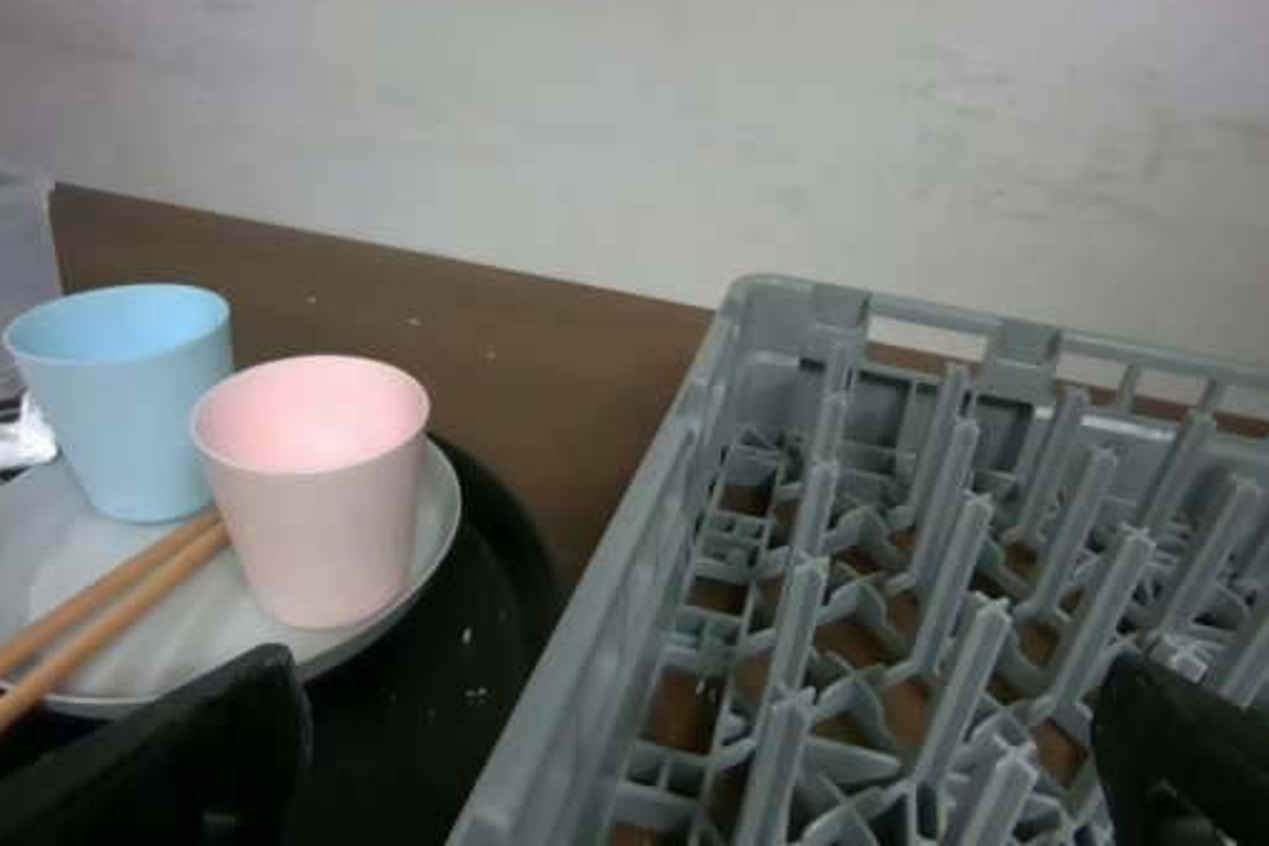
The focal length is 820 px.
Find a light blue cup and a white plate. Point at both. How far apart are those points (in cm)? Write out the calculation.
Light blue cup: pixel (148, 329), depth ≈ 35.3 cm
White plate: pixel (31, 549), depth ≈ 32.2 cm
Difference across the image ≈ 9.4 cm
Depth difference = 35.3 − 32.2 = 3.1 cm
Distance = √(difference across the image² + depth difference²) = √(9.4² + 3.1²) = 9.9 cm
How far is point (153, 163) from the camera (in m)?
0.704
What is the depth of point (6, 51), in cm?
69.0
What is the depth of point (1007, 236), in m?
0.564
